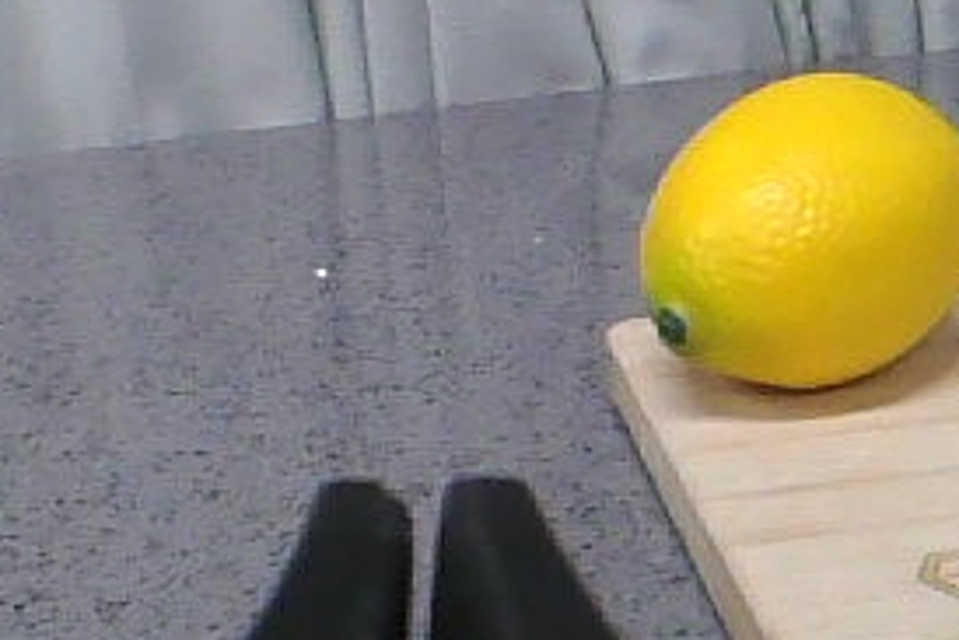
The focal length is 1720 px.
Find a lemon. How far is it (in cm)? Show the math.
Location: (817, 218)
Opposite edges: (755, 378), (875, 79)
Span in pixels = √((875 − 755)² + (378 − 79)²) = 322 px
True span ≈ 7.3 cm
Depth = focal length × true span / span in pixels = 1720 × 7.3 / 322 = 39.0 cm
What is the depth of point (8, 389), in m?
0.483
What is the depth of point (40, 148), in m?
0.751
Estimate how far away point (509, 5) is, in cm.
74.5
